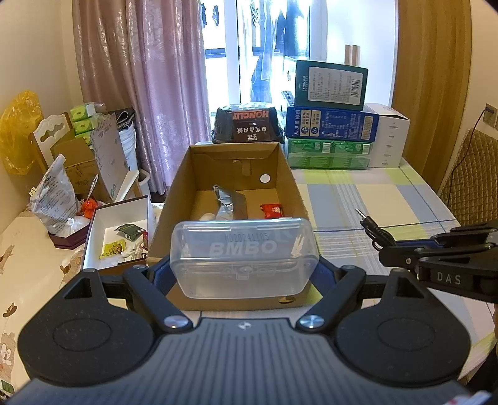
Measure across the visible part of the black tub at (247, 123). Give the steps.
Real size ≈ 18.0 cm
Edge pixels: (214, 123), (278, 122)
Apparent size = √((278 - 214)² + (123 - 122)²) = 64 px
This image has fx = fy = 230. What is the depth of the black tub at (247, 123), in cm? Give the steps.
Distance = focal length · real size / apparent size = 230 · 18.0 / 64 = 64.7 cm
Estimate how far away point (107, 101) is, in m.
1.49
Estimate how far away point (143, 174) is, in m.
1.68
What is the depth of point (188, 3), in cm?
107.3
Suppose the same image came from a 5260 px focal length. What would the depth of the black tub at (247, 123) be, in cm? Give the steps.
Distance = focal length · real size / apparent size = 5260 · 18.0 / 64 = 1479.4 cm
